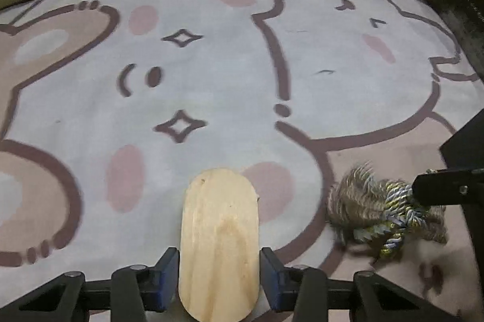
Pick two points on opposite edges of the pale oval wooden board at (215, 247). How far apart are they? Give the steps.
Physical size: about 3.9 cm
Edge pixels: (180, 247), (258, 247)
Size in the image = 258 - 180 = 78 px
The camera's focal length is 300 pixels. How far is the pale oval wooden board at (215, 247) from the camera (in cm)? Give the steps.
Distance from the camera = focal length * physical size / size in the image = 300 * 3.9 / 78 = 15.0 cm
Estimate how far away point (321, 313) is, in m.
0.07
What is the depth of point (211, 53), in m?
0.25
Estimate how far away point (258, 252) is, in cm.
14.6
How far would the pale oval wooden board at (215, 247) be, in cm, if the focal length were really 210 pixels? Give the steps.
Distance from the camera = focal length * physical size / size in the image = 210 * 3.9 / 78 = 10.5 cm
